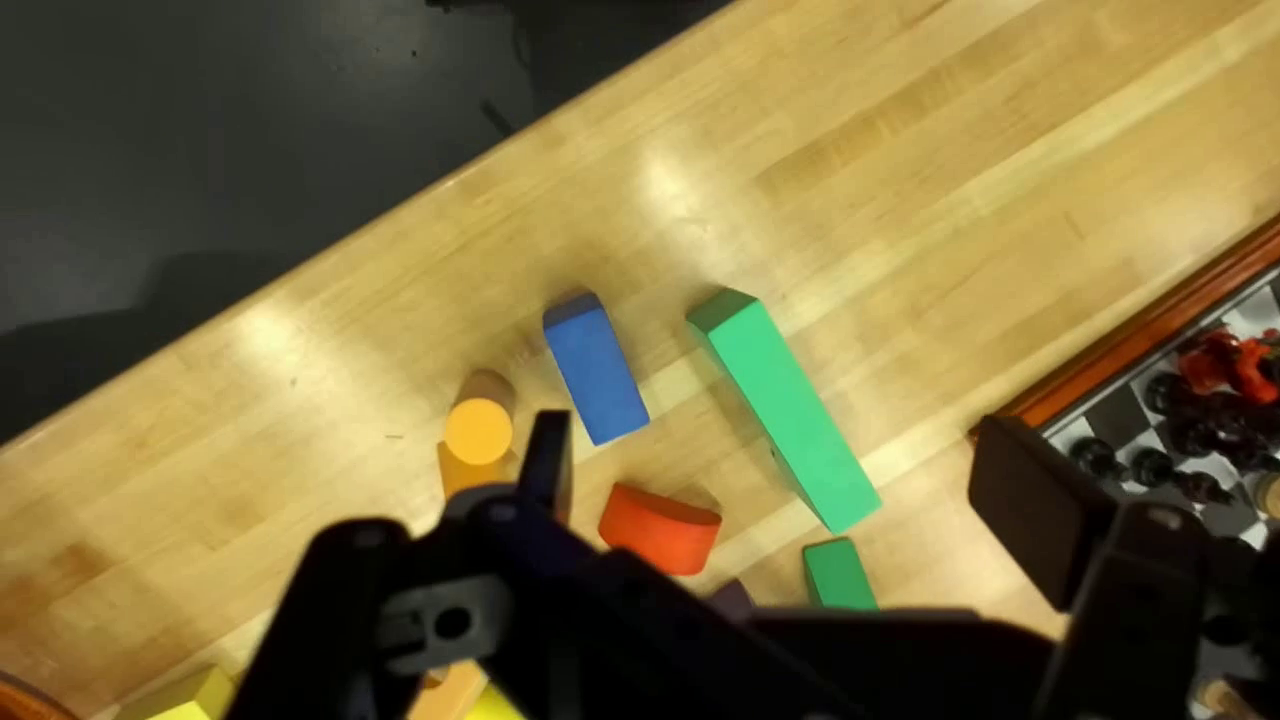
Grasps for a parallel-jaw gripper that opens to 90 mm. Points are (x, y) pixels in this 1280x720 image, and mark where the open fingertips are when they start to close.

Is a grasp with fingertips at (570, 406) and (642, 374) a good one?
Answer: Yes

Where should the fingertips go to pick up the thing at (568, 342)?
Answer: [[551, 386], [638, 349]]

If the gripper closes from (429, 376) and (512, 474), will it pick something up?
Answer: Yes

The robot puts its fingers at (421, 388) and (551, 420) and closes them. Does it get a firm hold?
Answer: Yes

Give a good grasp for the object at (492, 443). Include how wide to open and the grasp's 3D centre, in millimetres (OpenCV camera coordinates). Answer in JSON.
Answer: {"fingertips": [[438, 400], [530, 432]], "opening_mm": 58, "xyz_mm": [-94, 34, 440]}

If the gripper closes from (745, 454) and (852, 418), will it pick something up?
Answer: Yes

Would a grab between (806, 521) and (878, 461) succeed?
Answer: No

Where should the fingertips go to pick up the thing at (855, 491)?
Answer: [[743, 435], [819, 384]]

